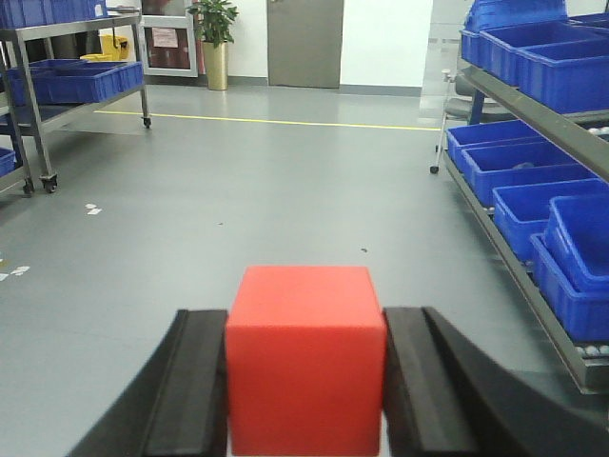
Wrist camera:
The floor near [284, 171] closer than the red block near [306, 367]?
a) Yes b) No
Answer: b
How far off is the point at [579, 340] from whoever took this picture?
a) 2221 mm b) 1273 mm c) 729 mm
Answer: b
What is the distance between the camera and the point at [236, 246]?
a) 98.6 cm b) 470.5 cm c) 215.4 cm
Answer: c
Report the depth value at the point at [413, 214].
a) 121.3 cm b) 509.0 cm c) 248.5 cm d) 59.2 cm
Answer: c
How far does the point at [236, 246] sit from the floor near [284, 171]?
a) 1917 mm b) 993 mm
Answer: b
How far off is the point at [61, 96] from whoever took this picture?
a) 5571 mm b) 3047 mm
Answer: b
